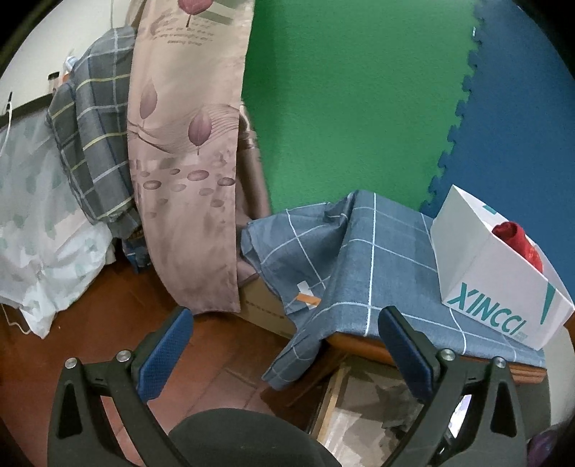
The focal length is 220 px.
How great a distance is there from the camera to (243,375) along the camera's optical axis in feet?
1.806

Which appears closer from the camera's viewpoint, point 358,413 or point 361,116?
point 358,413

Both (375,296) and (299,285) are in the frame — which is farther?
(299,285)

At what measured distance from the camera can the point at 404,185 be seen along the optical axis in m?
0.507

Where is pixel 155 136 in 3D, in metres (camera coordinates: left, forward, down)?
(0.286, 0.379, -0.234)

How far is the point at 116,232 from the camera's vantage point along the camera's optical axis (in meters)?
0.600

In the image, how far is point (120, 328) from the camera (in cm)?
55.8

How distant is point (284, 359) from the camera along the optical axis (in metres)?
0.291

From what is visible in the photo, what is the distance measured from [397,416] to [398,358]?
0.373 metres

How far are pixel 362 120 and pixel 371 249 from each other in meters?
0.373

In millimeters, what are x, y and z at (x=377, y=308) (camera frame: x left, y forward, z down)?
(-93, 204, 65)

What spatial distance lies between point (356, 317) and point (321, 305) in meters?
0.057

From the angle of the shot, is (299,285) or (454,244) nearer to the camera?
(454,244)

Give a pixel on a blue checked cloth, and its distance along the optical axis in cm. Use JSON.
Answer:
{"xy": [359, 259], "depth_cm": 27.2}

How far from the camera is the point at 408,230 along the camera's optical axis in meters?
0.370

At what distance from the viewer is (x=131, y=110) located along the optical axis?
33.4 centimetres

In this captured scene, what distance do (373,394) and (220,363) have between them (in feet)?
1.441

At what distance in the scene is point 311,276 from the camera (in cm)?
51.6

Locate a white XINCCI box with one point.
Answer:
(496, 287)

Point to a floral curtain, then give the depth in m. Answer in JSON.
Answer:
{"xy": [187, 151], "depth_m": 0.450}
